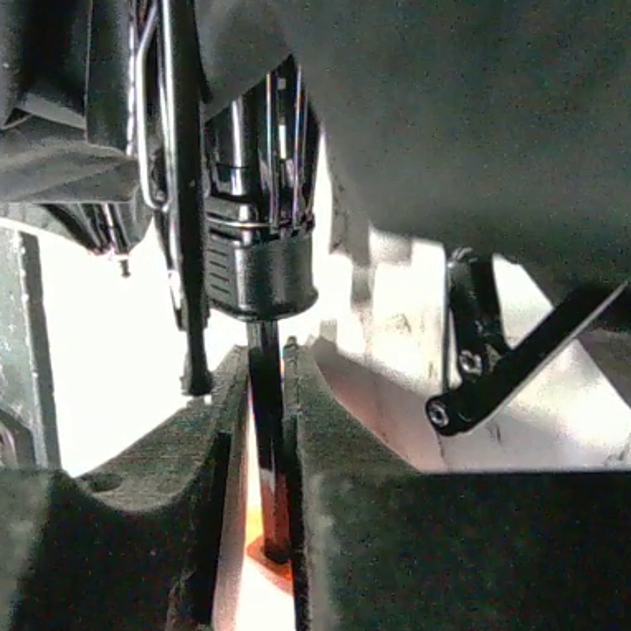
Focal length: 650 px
Query: Could you estimate how far the thin dark shaft @ column 265, row 351 is from the fingertips of the gripper (inches)?
Result: About 1.0 inches.
